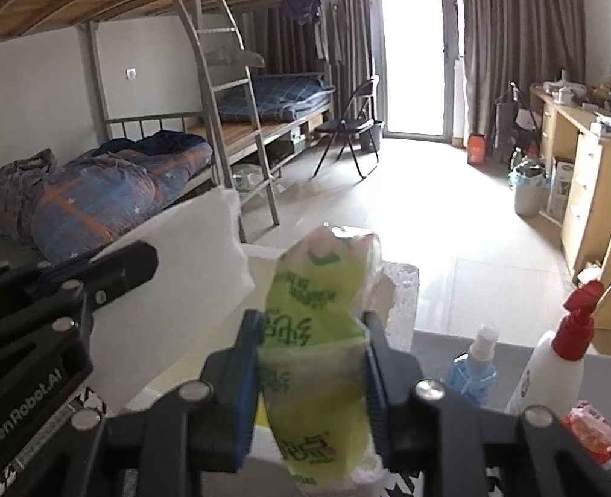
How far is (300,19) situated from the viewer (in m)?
2.404

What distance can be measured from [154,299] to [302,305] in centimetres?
8.5

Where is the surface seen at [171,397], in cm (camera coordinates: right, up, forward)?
(-3.1, -3.5, 7.7)

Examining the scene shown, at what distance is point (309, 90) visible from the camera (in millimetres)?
3155

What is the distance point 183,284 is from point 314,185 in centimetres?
264.6

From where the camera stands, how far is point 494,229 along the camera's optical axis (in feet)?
6.707

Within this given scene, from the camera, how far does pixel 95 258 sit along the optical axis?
13.5 centimetres

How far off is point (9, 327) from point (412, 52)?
3.812 meters

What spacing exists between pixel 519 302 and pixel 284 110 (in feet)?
7.317

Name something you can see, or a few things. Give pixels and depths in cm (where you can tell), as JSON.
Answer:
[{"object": "small blue spray bottle", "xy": [474, 368], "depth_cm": 26.4}, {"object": "green tissue pack", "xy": [315, 346], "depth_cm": 9.8}, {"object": "little red packet", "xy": [592, 432]}]

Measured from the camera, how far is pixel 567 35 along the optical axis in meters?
2.281

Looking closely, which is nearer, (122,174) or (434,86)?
(122,174)

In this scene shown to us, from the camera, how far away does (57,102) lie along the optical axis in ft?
6.001

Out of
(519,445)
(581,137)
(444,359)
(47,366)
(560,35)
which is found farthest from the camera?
(560,35)

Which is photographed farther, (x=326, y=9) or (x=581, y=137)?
(x=326, y=9)

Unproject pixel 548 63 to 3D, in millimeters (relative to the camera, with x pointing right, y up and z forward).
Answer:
(2225, 1650, 2523)

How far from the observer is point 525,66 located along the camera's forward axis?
8.625ft

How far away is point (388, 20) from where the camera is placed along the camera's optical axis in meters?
3.078
